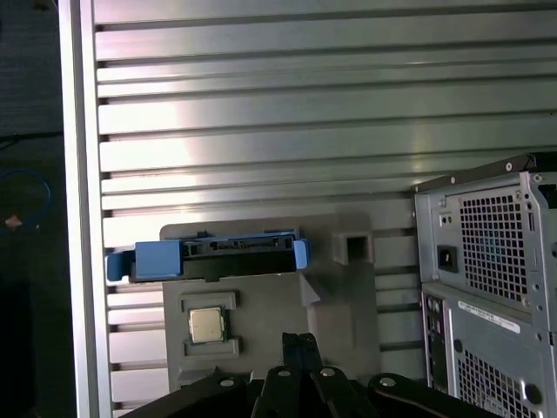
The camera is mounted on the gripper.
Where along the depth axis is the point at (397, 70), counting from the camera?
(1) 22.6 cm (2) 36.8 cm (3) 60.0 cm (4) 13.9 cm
(2)
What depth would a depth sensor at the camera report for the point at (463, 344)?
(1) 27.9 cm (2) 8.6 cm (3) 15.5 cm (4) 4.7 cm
(1)
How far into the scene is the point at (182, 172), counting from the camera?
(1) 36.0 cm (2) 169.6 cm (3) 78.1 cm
(1)
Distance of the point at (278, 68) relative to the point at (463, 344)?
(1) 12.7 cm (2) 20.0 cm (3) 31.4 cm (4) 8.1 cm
(3)
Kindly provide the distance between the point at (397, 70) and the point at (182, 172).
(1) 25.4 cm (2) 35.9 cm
(1)
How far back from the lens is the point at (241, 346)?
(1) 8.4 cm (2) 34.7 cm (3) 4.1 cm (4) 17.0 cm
(2)
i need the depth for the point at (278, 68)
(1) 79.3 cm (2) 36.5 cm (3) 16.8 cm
(2)
